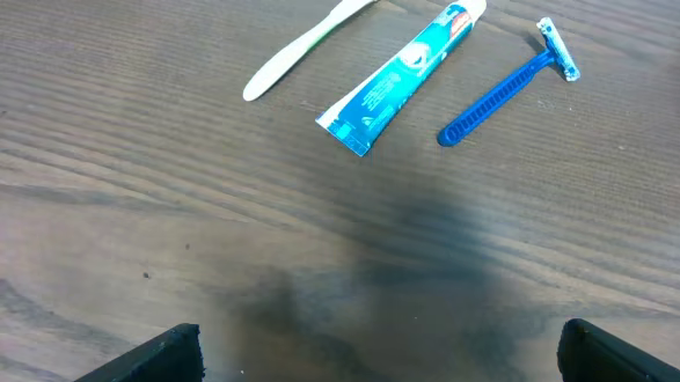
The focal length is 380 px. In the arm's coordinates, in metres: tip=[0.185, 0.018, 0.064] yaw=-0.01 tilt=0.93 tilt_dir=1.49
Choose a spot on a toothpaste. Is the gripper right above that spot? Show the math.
Toothpaste: pixel (400, 75)
Where the gripper would land: (355, 365)
Gap right in the image ≈ 0.020 m
Gap up in the image ≈ 0.153 m
Image right, in the arm's axes = (cos(yaw), sin(yaw)) = (cos(-0.01), sin(-0.01)) = (1.000, -0.010)
Image up, in the arm's axes = (-sin(yaw), cos(yaw)) = (0.010, 1.000)
Move = gap right × image right + gap up × image up = 0.020 × (1.000, -0.010) + 0.153 × (0.010, 1.000) = (0.022, 0.153) m
Target = tip + move = (0.185, 0.018) + (0.022, 0.153) = (0.207, 0.171) m
Length of the move = √(0.022² + 0.153²) = 0.155 m
Lined up (within 0.02 m)? 0.155 ≥ 0.02, so no
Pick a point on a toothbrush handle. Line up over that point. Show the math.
Toothbrush handle: pixel (301, 52)
Where the gripper would land: (355, 365)
Gap right in the image ≈ -0.038 m
Gap up in the image ≈ 0.177 m
Image right, in the arm's axes = (cos(yaw), sin(yaw)) = (cos(-0.01), sin(-0.01)) = (1.000, -0.010)
Image up, in the arm's axes = (-sin(yaw), cos(yaw)) = (0.010, 1.000)
Move = gap right × image right + gap up × image up = -0.038 × (1.000, -0.010) + 0.177 × (0.010, 1.000) = (-0.036, 0.177) m
Target = tip + move = (0.185, 0.018) + (-0.036, 0.177) = (0.149, 0.195) m
Length of the move = √((-0.036)² + 0.177²) = 0.181 m
Lined up already (within 0.02 m)? 0.181 ≥ 0.02, so no
